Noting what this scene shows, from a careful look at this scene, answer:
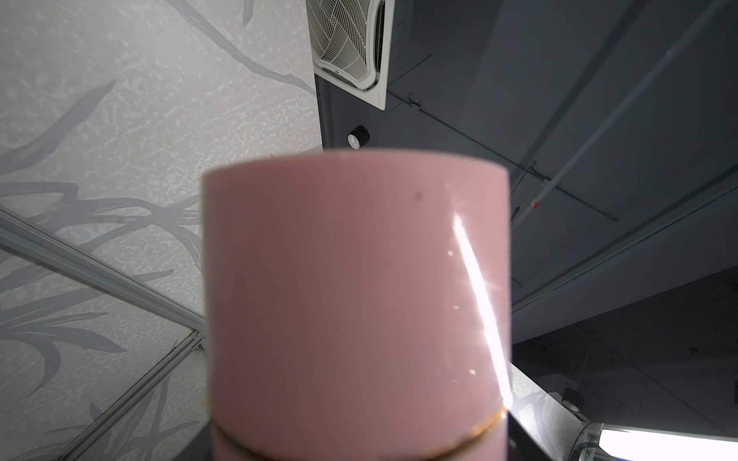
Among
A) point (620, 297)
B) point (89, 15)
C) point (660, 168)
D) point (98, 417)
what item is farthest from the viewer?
point (620, 297)

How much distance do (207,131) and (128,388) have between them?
0.715m

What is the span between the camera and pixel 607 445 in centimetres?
63.1

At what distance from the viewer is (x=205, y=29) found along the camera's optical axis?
40.8 cm

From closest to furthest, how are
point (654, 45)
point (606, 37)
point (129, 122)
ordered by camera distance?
point (129, 122) < point (654, 45) < point (606, 37)

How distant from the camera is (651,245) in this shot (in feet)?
5.814

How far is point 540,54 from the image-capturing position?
1888 millimetres

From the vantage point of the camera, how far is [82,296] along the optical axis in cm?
48.9

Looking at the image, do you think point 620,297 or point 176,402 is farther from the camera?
point 620,297

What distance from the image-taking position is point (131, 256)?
521 millimetres

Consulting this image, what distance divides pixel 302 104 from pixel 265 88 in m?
0.114

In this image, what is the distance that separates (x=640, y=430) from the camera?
23.18 inches

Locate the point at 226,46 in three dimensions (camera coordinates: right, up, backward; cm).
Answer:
(-24.3, 29.5, -44.4)

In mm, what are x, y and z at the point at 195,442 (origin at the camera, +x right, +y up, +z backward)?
(-41, -48, -62)

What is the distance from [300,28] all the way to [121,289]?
0.597m

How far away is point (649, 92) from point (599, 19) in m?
0.526

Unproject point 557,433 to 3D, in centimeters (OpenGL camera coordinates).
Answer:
(54.2, -54.7, -73.7)

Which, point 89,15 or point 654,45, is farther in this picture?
point 654,45

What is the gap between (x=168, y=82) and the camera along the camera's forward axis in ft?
1.344

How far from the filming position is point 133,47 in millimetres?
357

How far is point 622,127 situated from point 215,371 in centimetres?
258.1

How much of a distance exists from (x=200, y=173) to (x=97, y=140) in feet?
0.539

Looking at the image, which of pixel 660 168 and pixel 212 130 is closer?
pixel 212 130
